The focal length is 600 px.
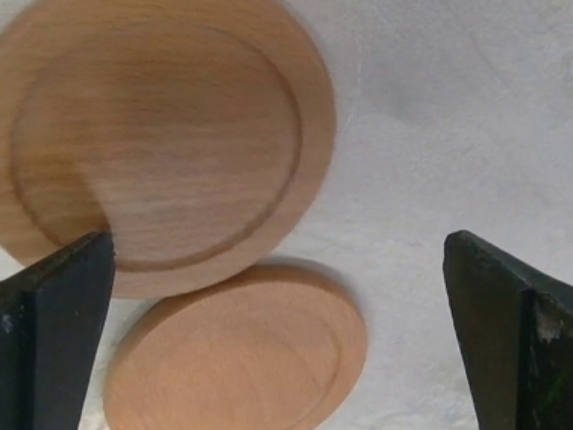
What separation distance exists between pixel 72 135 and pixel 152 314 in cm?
6.3

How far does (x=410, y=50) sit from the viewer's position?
0.515ft

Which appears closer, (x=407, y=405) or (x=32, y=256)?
(x=32, y=256)

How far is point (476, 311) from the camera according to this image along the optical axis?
0.412 feet

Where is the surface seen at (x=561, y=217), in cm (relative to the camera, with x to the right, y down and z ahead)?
(10.1, 0.1, 21.9)

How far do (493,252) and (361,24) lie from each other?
65 millimetres

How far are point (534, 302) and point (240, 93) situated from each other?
0.082 m

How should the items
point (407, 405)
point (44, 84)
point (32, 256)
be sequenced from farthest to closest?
point (407, 405), point (32, 256), point (44, 84)

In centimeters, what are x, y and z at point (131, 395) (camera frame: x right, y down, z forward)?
(-4.9, 5.7, 18.9)

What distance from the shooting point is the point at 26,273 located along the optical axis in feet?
0.374

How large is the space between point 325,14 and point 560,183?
115 mm

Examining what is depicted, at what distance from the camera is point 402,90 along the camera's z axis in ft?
0.537

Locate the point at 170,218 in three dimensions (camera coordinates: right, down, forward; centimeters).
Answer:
(-3.0, 0.1, 15.5)

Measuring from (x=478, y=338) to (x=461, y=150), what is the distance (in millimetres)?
76

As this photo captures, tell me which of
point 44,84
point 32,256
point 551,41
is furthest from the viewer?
point 551,41

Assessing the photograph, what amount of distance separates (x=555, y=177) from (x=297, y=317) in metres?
0.101

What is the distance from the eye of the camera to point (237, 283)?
0.176 m

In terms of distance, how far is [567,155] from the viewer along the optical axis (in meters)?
0.201

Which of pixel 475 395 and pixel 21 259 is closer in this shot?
pixel 475 395

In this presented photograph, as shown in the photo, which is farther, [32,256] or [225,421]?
[225,421]

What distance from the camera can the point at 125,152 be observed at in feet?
0.463

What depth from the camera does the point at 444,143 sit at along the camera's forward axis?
0.180 metres

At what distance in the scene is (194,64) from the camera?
5.34 inches
